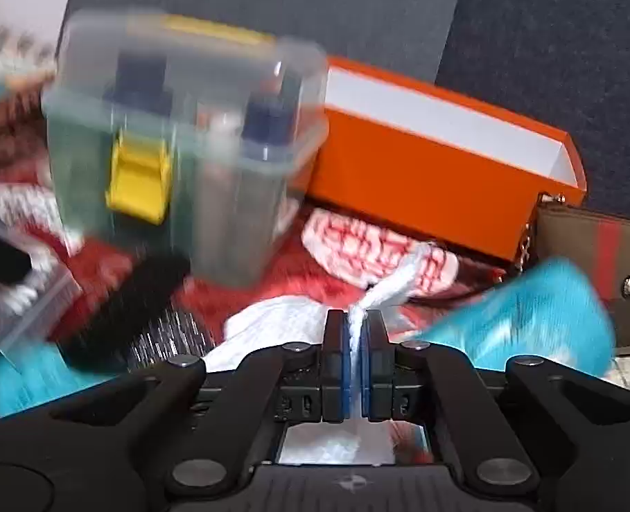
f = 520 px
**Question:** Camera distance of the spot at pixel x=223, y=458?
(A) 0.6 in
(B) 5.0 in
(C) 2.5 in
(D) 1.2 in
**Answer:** C

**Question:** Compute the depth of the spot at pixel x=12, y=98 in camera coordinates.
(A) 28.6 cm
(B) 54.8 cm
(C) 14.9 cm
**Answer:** B

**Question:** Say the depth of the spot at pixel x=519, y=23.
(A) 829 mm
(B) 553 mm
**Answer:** B

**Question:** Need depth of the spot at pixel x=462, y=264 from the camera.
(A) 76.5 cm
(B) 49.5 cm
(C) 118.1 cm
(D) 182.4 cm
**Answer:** B

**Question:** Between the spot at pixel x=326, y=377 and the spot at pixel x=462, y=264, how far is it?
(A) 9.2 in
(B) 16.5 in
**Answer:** B

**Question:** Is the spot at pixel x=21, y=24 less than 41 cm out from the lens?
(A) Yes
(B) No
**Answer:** B

